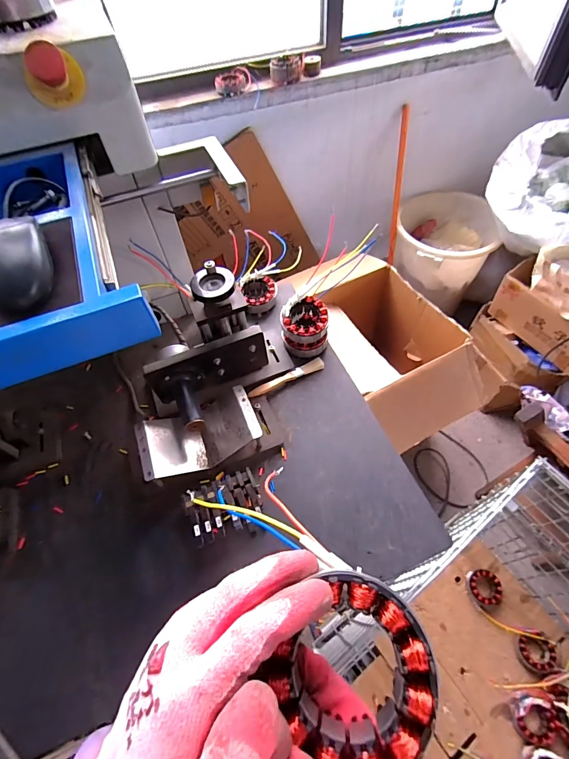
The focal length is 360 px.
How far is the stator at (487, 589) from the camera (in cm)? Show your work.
Edges: (484, 569), (484, 610)
True span parallel to the image plane ≈ 11.6 cm
Span in the image = 610 - 569 = 41 px
Depth = focal length × true span / span in the image = 360 × 11.6 / 41 = 101.9 cm
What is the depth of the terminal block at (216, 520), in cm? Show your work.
Edges: (185, 513), (260, 490)
True span parallel to the image plane ≈ 11.6 cm
Span in the image = √((260 - 185)² + (513 - 490)²) = 78 px
Depth = focal length × true span / span in the image = 360 × 11.6 / 78 = 53.5 cm
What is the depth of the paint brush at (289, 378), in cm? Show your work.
Edges: (248, 397), (323, 361)
True span parallel to the image plane ≈ 15.3 cm
Span in the image = √((323 - 248)² + (397 - 361)²) = 83 px
Depth = focal length × true span / span in the image = 360 × 15.3 / 83 = 66.4 cm
